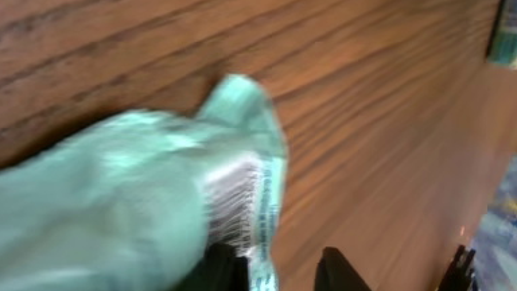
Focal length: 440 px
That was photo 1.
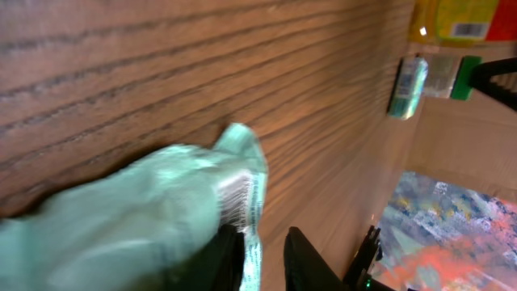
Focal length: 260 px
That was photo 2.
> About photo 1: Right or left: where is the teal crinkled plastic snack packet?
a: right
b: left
b
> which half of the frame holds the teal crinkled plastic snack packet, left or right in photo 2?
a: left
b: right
a
